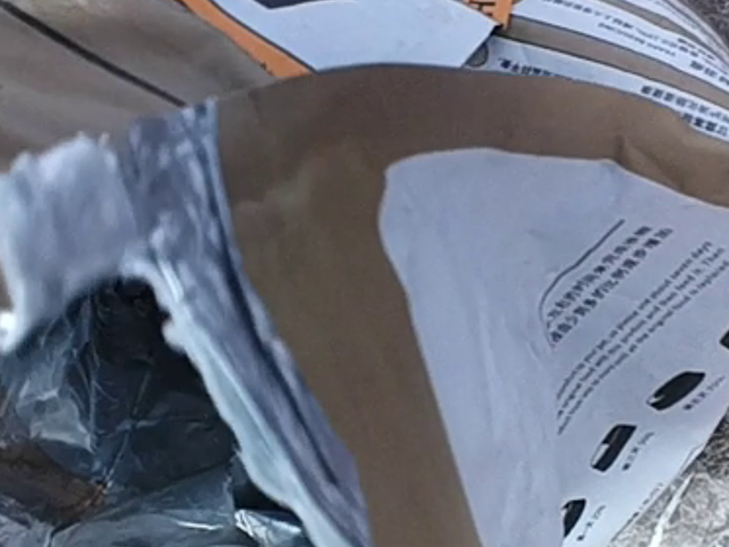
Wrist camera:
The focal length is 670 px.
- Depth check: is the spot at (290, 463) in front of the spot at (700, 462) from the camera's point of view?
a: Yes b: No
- a: Yes
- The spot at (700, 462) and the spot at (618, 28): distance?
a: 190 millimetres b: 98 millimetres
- a: 190 millimetres
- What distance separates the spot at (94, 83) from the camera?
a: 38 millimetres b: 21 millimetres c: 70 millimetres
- c: 70 millimetres
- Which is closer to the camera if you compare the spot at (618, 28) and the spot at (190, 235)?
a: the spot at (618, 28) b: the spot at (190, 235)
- b: the spot at (190, 235)
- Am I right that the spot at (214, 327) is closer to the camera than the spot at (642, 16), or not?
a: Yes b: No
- a: Yes
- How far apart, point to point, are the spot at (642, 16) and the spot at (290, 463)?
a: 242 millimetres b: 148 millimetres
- b: 148 millimetres
